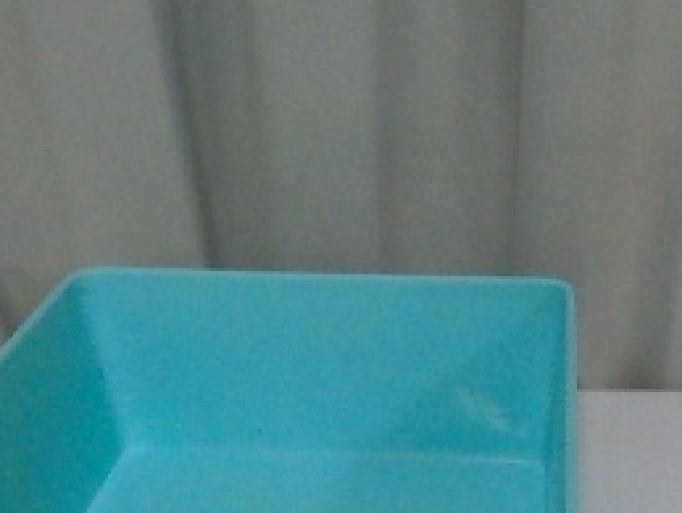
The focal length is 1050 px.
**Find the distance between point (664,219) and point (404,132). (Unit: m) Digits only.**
0.136

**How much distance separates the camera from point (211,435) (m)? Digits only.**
0.543

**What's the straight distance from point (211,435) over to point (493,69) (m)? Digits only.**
0.229

